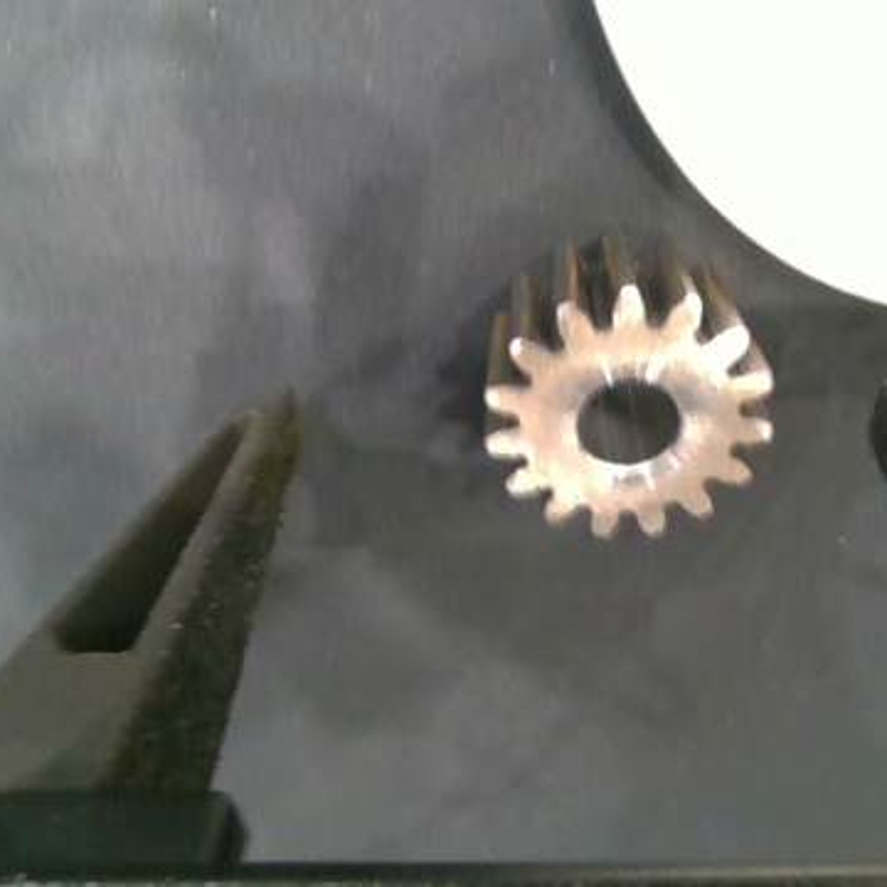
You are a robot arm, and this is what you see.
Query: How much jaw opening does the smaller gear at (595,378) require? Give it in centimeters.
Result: Roughly 3.8 centimeters.
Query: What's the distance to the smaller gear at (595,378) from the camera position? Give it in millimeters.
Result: Roughly 108 millimeters.
